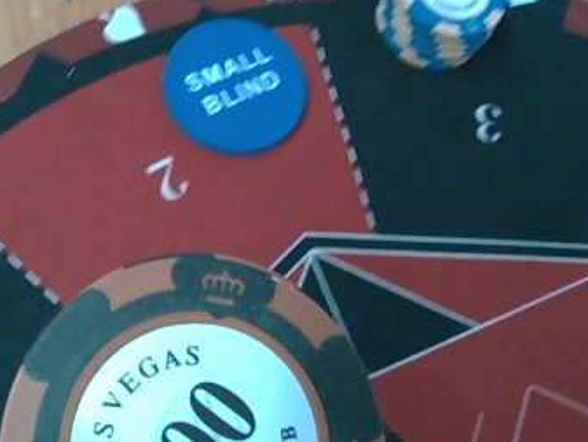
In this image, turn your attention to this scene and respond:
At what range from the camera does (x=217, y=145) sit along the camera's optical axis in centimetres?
21.9

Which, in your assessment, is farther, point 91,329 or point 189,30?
point 189,30

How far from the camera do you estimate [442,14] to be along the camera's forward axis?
0.775ft

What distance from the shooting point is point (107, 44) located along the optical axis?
222 millimetres

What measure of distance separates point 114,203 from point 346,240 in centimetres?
7.5

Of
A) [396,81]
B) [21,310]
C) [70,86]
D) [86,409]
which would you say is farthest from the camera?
[396,81]

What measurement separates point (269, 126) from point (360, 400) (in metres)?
0.160

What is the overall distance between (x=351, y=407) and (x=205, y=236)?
0.144 m

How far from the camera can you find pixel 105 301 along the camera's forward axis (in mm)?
72

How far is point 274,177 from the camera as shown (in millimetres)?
225

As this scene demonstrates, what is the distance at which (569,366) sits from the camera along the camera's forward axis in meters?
0.236

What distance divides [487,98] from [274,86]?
80mm

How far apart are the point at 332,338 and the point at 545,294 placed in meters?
0.183

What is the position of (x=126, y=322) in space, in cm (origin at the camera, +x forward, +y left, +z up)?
(7.1, 1.8, -1.1)

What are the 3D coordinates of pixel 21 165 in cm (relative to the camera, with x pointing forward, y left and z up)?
(20.3, 8.4, 1.7)

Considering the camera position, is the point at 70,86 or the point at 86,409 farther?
the point at 70,86

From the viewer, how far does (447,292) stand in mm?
231

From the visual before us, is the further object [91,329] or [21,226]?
[21,226]

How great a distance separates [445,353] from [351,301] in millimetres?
34

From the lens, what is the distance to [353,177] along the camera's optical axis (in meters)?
0.233

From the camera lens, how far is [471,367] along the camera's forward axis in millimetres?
226

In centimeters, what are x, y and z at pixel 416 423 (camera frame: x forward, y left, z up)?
(21.6, -3.6, -6.1)

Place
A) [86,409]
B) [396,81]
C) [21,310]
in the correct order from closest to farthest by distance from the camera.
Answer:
[86,409] < [21,310] < [396,81]
